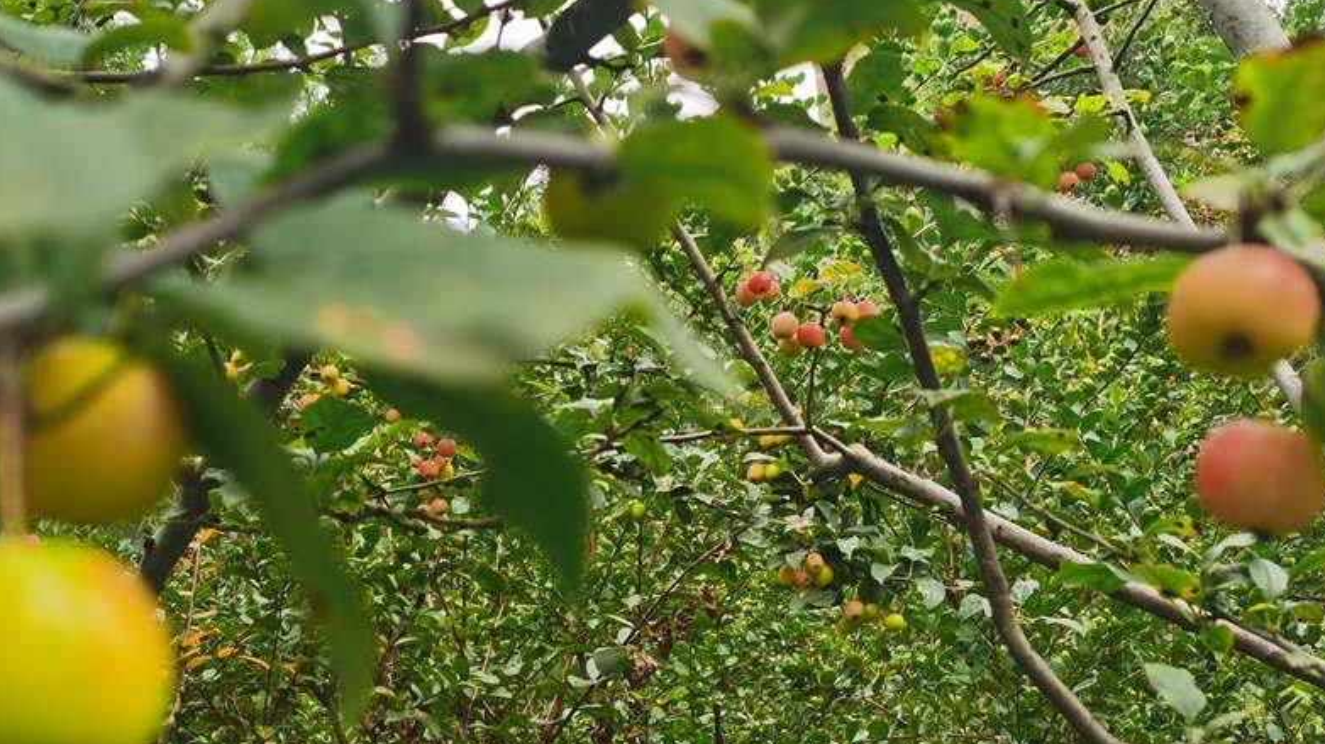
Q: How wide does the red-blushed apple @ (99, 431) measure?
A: 26 millimeters.
